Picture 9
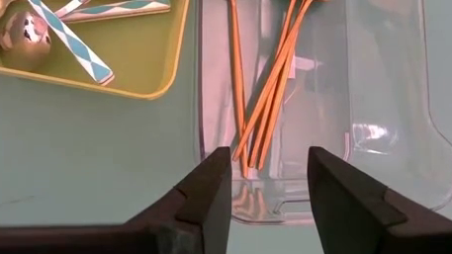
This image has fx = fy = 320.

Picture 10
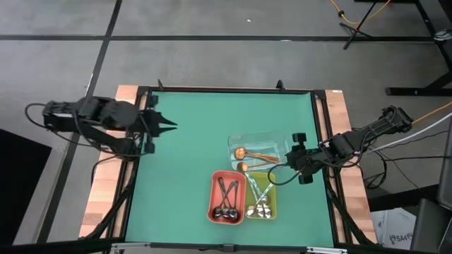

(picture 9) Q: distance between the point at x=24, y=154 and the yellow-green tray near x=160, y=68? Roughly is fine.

About 12 centimeters.

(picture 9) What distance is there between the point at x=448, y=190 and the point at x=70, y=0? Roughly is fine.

About 39 centimeters apart.

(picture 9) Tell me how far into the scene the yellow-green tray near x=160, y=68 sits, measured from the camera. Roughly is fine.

Somewhere near 26 centimeters.

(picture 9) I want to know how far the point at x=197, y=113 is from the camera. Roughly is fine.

Roughly 27 centimeters from the viewpoint.

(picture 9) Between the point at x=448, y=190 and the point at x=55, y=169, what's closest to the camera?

The point at x=55, y=169 sits closer.

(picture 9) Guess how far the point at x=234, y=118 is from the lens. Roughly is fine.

Depth: 27 centimeters.

